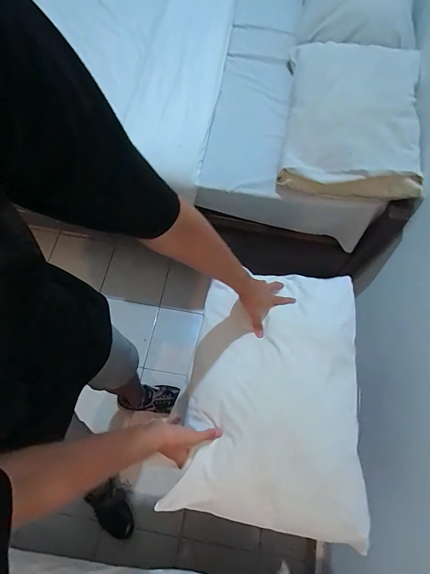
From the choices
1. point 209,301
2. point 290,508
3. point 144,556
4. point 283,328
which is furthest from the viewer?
point 144,556

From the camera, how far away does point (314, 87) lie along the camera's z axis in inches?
42.60

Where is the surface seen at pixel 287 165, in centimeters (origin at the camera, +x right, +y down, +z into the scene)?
(21.7, -35.4, 98.2)

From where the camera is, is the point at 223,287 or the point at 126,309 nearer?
the point at 223,287

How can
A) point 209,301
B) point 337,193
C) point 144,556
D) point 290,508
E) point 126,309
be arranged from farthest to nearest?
point 126,309 → point 144,556 → point 337,193 → point 209,301 → point 290,508

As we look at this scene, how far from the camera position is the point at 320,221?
1.113 meters

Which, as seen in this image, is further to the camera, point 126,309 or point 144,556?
point 126,309

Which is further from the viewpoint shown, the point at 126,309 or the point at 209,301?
the point at 126,309

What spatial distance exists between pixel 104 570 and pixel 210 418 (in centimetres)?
60.7

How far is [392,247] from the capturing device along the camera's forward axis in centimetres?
110.3

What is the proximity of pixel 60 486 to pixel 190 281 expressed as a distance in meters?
1.404

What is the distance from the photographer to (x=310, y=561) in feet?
3.686

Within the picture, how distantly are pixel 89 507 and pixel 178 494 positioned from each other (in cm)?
85.9

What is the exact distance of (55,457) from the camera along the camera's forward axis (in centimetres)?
42.9

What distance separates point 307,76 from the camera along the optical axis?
45.07 inches

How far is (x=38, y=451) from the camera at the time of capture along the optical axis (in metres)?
0.423

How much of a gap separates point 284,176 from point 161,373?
95.7 cm

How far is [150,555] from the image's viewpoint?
1.201 meters

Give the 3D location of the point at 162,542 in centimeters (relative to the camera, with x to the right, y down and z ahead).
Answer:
(-20.5, 100.4, 122.8)

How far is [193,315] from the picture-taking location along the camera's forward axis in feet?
5.067

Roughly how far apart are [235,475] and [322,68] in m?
1.220

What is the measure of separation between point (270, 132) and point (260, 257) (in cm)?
46.4

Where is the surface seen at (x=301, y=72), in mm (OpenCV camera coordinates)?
(305, -745, 1182)
